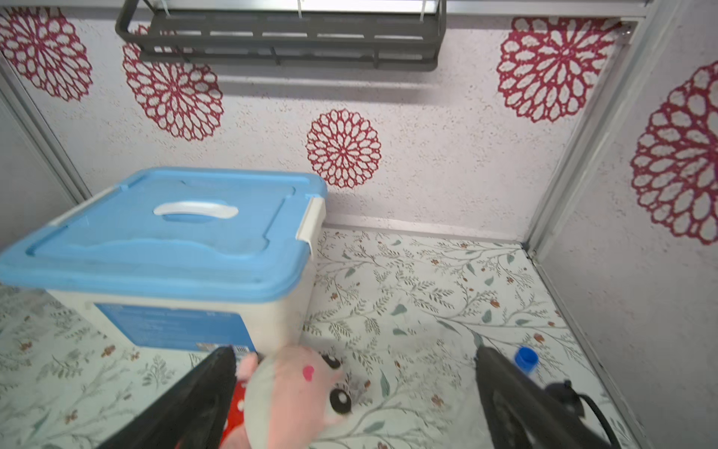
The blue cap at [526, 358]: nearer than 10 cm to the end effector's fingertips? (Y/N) N
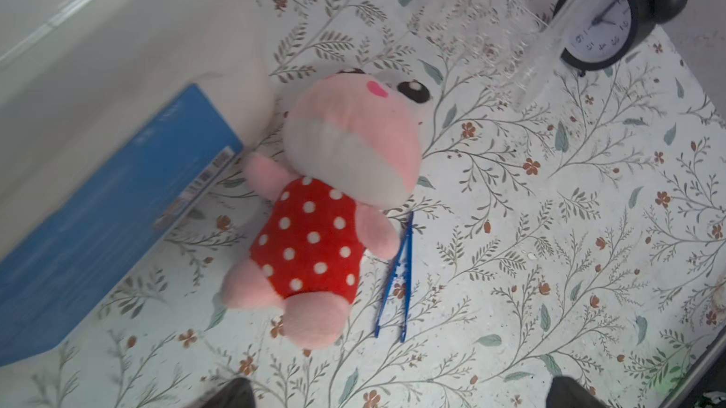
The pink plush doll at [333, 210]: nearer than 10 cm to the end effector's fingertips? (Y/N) N
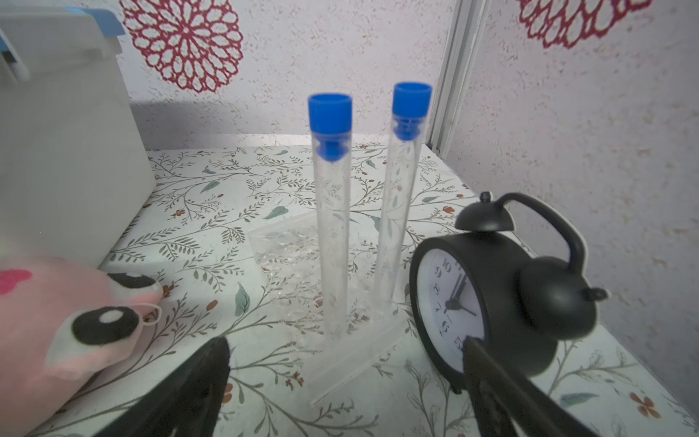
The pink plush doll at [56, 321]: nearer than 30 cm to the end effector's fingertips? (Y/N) Y
